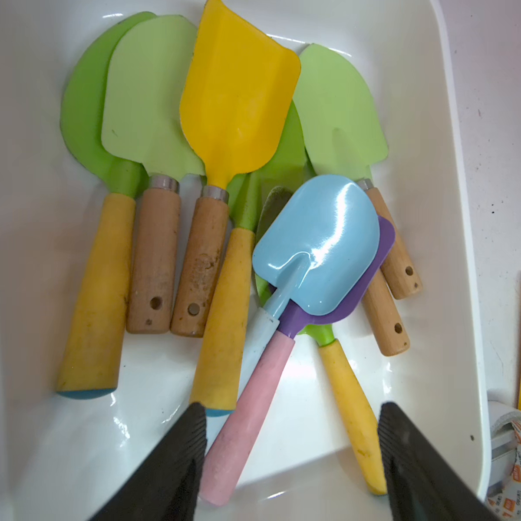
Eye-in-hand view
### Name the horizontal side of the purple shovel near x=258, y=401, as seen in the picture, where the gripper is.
right

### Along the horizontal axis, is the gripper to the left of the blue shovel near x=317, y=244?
yes

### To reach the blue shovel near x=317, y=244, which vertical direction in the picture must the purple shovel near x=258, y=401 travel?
up

